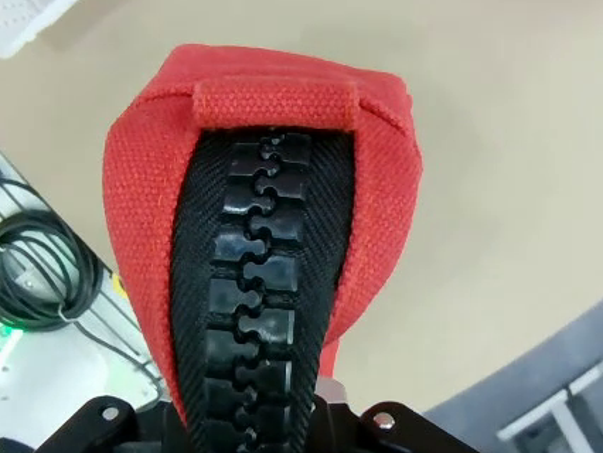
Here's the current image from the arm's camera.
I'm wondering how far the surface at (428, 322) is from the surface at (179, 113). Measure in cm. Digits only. 41.5
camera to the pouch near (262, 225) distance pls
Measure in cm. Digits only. 7.3
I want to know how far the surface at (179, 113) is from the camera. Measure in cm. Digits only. 8.6
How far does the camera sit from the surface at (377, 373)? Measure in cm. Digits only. 48.7
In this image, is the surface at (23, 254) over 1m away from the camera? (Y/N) N
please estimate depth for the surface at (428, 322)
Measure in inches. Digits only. 18.2
